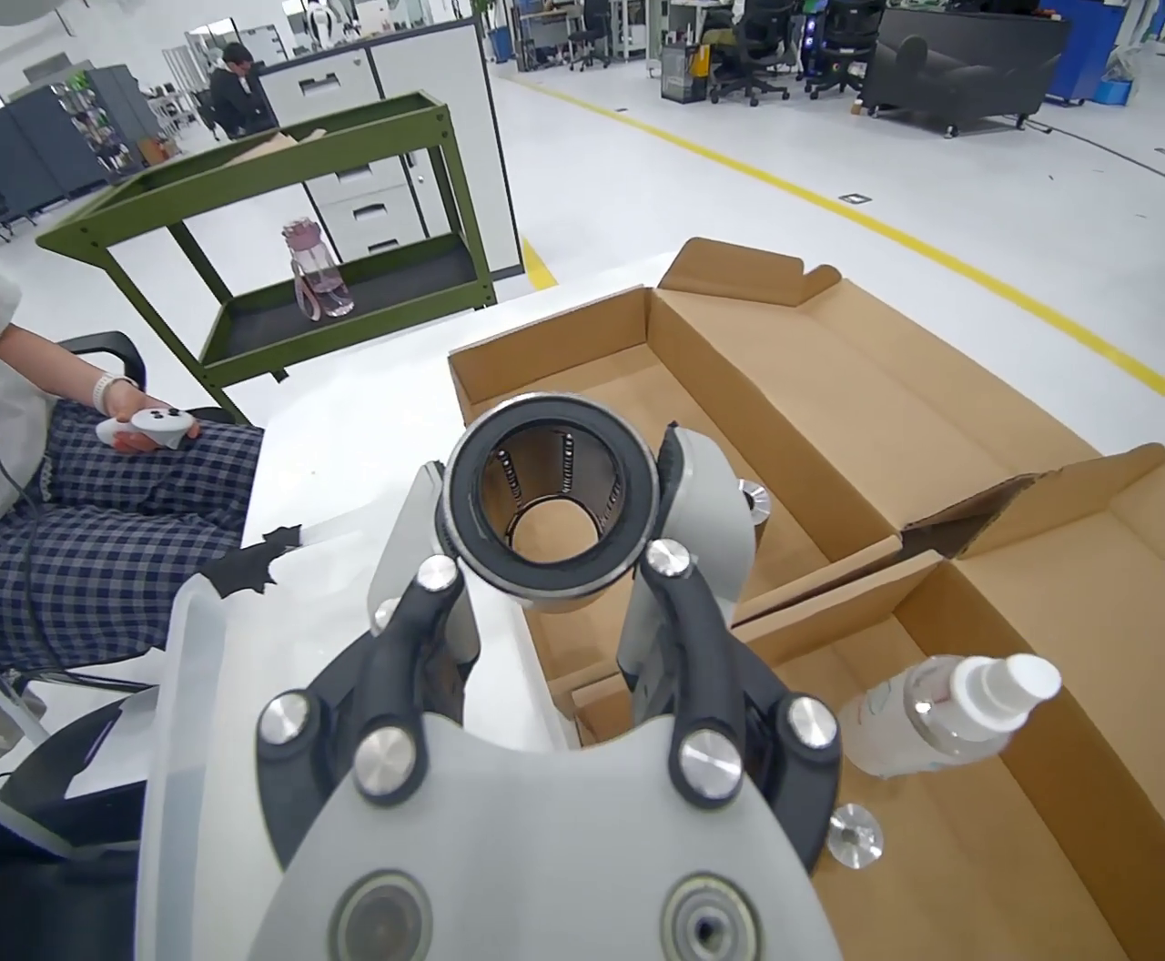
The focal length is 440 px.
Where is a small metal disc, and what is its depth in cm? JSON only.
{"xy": [856, 834], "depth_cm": 17.4}
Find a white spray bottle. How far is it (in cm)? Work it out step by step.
Position in the image: (919, 718)
Opposite edges: (940, 655), (963, 765)
Apparent size = √((963 - 940)² + (765 - 655)²) = 112 px
Physical size ≈ 4.2 cm
Distance from the camera = focal length × physical size / apparent size = 440 × 4.2 / 112 = 16.5 cm
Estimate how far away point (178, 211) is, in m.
0.700
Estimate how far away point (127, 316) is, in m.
2.264
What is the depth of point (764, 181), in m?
2.256
